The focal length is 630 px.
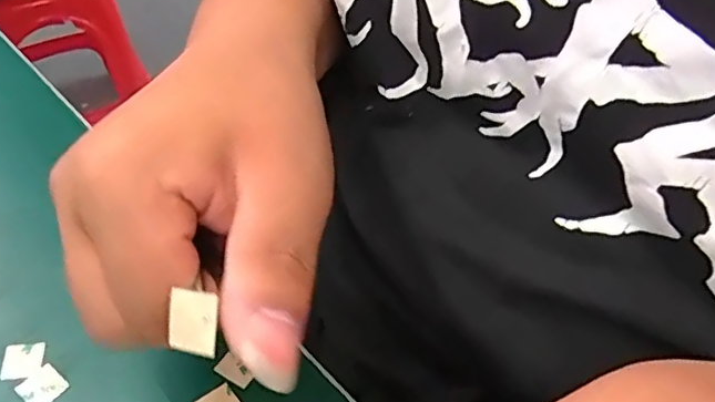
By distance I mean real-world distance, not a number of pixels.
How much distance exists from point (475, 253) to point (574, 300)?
0.041 metres

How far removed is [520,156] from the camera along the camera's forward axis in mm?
257

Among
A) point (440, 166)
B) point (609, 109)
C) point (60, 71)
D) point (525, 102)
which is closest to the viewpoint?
point (609, 109)

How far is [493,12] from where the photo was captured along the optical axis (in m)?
0.225

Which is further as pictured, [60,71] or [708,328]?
[60,71]

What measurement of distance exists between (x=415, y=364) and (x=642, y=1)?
209mm

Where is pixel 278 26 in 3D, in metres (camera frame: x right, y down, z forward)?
(-0.028, -0.061, 0.219)

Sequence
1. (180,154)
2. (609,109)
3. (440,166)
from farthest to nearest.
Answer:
(440,166) → (609,109) → (180,154)

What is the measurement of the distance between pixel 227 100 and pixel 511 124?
12.0 cm

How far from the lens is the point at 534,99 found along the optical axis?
0.236m

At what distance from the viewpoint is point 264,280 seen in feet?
0.507

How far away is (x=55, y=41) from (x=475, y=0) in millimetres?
1536

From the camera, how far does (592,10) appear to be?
0.201 meters

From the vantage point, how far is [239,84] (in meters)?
0.189

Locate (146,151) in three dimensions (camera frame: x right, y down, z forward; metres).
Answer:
(-0.058, -0.014, 0.169)

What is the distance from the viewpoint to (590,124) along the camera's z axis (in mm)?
220

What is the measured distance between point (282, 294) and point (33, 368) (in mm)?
146

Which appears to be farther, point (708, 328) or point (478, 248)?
point (478, 248)

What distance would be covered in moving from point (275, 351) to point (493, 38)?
0.471ft

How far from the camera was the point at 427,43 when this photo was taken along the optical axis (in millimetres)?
256

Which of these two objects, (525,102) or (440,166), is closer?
(525,102)

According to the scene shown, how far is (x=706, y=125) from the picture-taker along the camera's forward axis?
194mm

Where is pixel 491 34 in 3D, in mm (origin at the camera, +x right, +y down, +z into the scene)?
(47, -60, 231)
